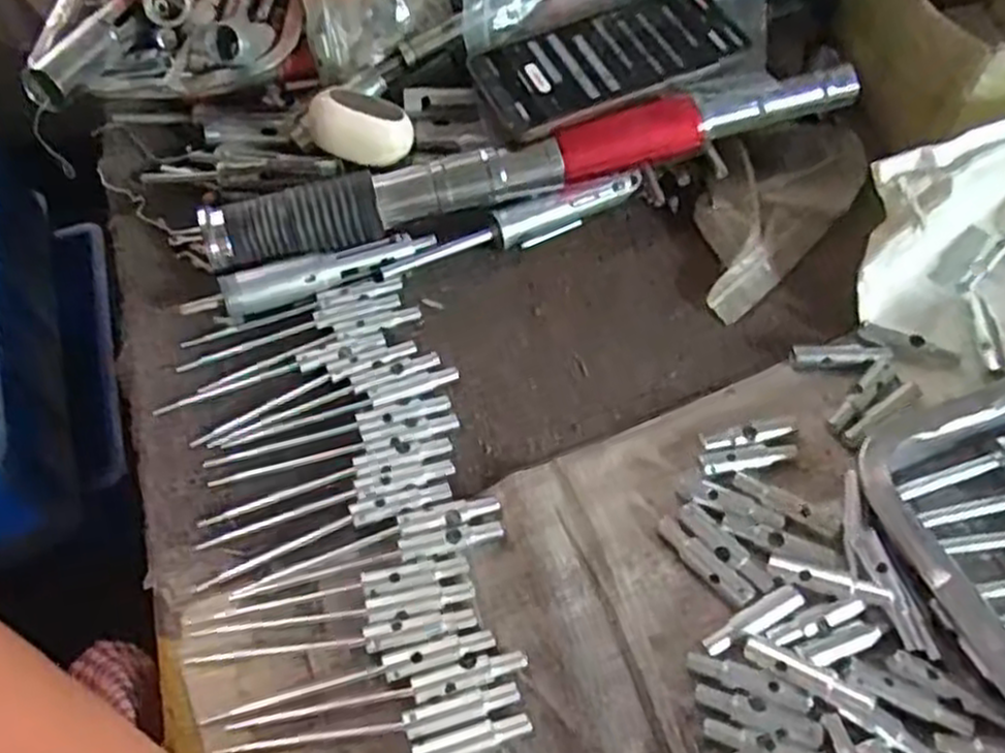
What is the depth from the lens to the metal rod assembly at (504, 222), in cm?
49.4
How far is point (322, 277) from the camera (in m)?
0.466
